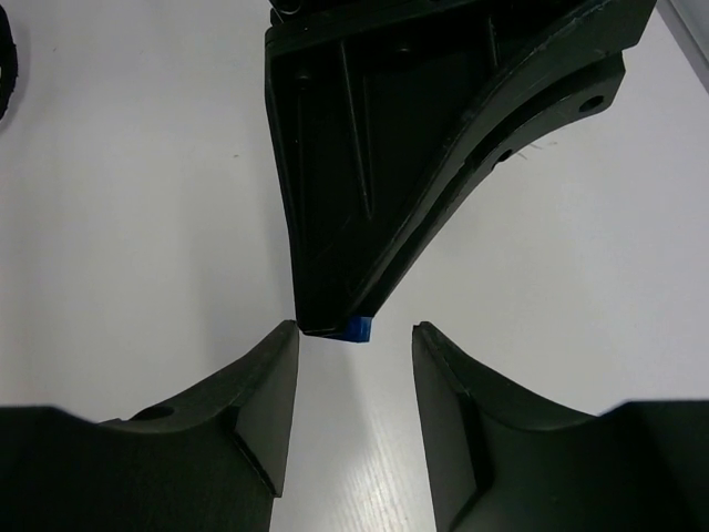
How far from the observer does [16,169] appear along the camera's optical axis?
1.175 ft

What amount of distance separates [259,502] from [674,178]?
0.474 metres

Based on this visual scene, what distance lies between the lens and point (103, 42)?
0.407 meters

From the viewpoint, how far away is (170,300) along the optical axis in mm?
335

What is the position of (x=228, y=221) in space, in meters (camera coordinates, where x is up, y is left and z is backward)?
(0.042, 0.111, -0.360)

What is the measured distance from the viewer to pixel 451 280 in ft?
1.183

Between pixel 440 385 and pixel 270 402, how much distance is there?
41mm

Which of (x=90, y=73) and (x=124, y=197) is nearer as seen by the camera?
(x=124, y=197)

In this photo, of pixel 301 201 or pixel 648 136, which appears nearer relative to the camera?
pixel 301 201

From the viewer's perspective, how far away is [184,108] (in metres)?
0.392

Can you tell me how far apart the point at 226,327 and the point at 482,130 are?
26.7 centimetres

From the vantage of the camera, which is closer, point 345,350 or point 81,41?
point 345,350

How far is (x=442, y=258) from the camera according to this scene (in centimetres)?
36.6

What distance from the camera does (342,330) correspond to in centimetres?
12.7

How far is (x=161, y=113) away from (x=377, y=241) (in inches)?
13.85

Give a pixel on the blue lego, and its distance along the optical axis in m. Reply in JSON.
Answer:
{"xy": [358, 329], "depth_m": 0.129}

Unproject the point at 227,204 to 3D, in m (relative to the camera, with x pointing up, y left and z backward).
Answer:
(0.056, 0.113, -0.365)

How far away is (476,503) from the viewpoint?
0.242 feet
